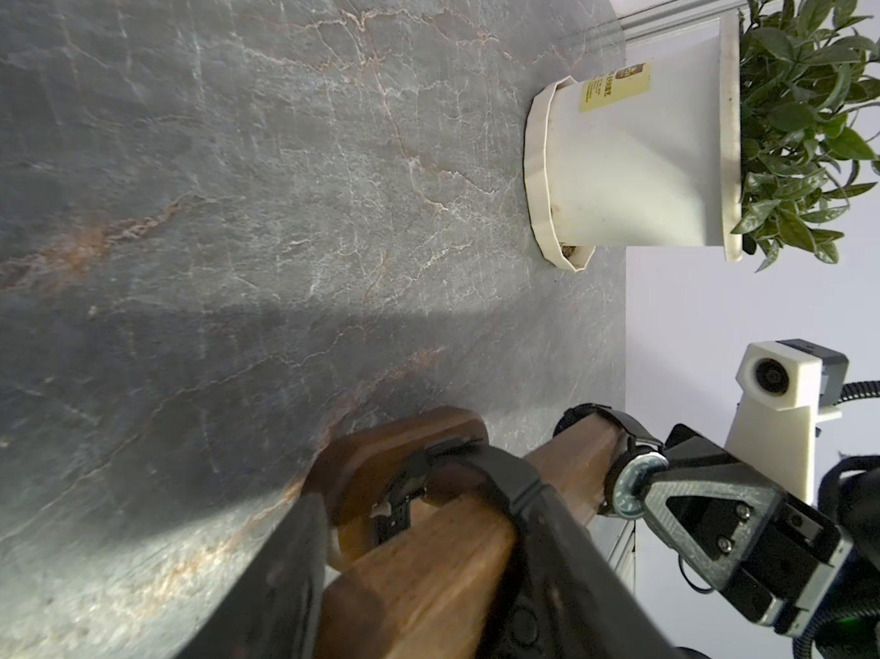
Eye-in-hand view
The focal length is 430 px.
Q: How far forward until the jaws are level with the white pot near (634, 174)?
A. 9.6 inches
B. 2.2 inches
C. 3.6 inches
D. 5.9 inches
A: A
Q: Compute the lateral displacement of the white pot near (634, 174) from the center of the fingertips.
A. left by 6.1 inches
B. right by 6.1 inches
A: B
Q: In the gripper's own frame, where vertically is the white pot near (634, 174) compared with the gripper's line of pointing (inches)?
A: Up by 0.4 inches.
